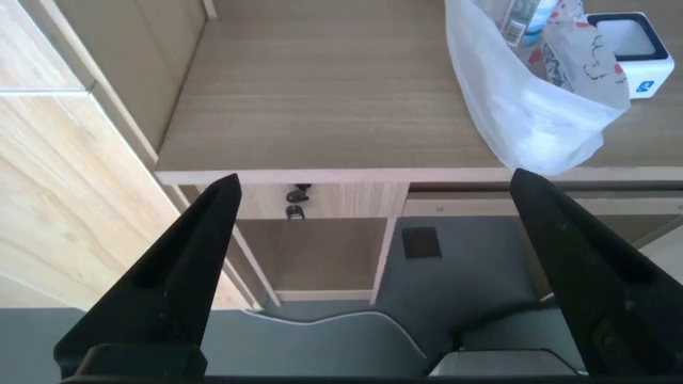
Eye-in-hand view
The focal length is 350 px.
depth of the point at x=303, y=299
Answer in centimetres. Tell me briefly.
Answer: Approximately 102.7 cm.
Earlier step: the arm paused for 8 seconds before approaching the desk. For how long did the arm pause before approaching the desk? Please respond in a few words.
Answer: 8 seconds
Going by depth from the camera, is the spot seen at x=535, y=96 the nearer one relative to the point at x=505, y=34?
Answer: Yes.
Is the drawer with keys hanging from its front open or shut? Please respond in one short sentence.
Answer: The drawer is shut.
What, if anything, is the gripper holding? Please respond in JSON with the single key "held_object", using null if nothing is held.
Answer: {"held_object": null}
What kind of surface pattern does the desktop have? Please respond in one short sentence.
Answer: The desktop has a wood-grain pattern.
